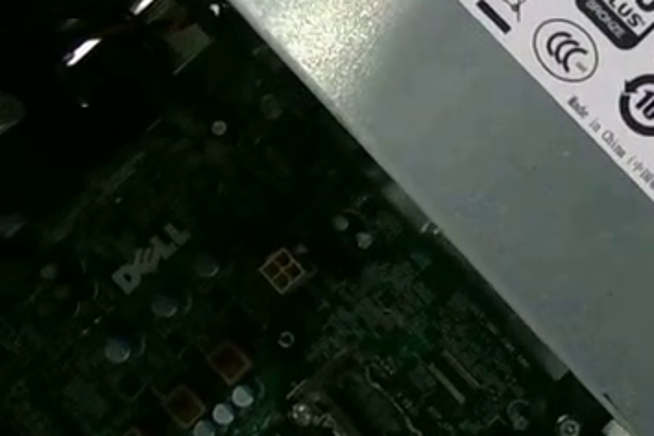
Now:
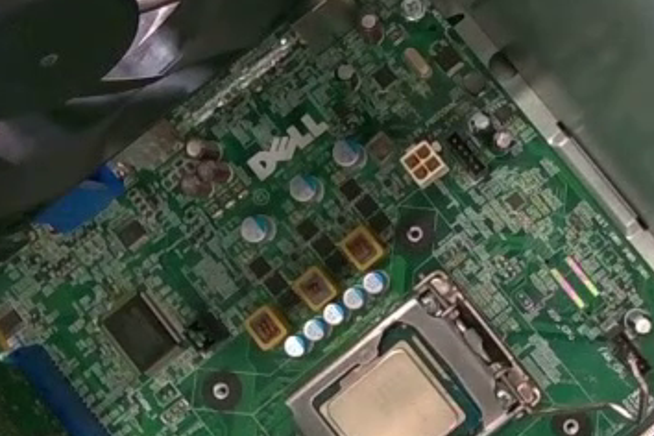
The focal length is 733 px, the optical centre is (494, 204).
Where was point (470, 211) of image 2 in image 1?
[341, 311]
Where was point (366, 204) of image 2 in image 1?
[235, 311]
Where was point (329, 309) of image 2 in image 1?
[199, 427]
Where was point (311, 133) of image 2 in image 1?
[175, 243]
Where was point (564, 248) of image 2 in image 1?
[440, 342]
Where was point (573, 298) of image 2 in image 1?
[453, 393]
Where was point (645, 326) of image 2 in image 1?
[524, 422]
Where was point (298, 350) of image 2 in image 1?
out of view
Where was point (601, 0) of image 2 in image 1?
hidden
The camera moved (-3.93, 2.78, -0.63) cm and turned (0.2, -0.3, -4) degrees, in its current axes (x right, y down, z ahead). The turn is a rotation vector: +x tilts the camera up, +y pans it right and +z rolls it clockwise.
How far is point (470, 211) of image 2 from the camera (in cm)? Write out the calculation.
Match in image 1: (341, 311)
Lens distortion: small
With the camera's turn undone = (341, 311) rotated by (-0.2, 0.3, 4) degrees = (338, 303)
Shift in x = 338 − 470 = -132 px
Pixels from centre = 338 − 494 = -156 px
Depth = (focal length × move right − pixels from centre × move ahead) / shift = (733 × (-3.93) − (-156) × (-0.63)) / (-132) = (-2880.69 − 98.28) / (-132) = -2978.97 / (-132) = 22.6 cm
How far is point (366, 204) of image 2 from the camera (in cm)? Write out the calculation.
Match in image 1: (235, 311)
Lens distortion: small
With the camera's turn undone = (235, 311) rotated by (-0.2, 0.3, 4) degrees = (232, 295)
Shift in x = 232 − 366 = -134 px
Pixels from centre = 232 − 494 = -262 px
Depth = (focal length × move right − pixels from centre × move ahead) / shift = (733 × (-3.93) − (-262) × (-0.63)) / (-134) = (-2880.69 − 165.06) / (-134) = -3045.75 / (-134) = 22.7 cm
